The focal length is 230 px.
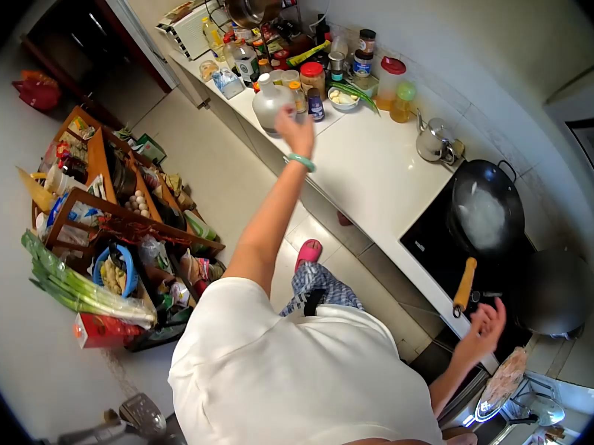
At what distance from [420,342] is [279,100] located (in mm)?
1629

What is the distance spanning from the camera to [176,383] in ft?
0.456

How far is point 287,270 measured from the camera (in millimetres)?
1446

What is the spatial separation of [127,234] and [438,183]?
1.167m

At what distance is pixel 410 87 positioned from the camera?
0.631 m

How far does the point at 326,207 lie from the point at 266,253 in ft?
3.614

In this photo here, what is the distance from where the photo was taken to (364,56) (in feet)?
2.222

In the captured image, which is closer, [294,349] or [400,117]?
[294,349]

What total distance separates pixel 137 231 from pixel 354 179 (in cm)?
82.9

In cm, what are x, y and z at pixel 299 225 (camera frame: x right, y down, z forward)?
(1.8, 2.3, 154.0)

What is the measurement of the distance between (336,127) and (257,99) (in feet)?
1.012

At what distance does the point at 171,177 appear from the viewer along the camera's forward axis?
56.70 inches

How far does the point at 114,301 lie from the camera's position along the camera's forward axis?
541mm

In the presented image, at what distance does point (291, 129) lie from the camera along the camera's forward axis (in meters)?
0.462

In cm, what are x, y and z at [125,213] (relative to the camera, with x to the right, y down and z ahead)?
(-63.6, -3.2, 66.9)

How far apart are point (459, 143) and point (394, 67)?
372mm

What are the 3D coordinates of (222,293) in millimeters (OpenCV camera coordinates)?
(-83, 78, 236)

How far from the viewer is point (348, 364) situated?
21.3 centimetres

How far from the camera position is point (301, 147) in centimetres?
46.2
